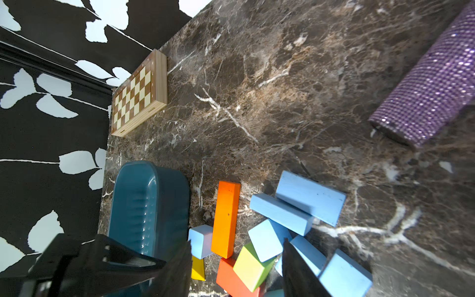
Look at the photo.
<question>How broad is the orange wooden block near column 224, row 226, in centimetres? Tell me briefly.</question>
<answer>roughly 3.1 centimetres</answer>
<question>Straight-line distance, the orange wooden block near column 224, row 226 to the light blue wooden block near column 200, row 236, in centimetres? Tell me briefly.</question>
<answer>Straight line: 3.5 centimetres.</answer>
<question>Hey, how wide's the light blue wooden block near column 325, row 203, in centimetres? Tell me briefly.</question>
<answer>2.9 centimetres</answer>
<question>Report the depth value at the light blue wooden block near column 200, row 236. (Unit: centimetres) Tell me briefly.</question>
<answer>Roughly 22.2 centimetres.</answer>
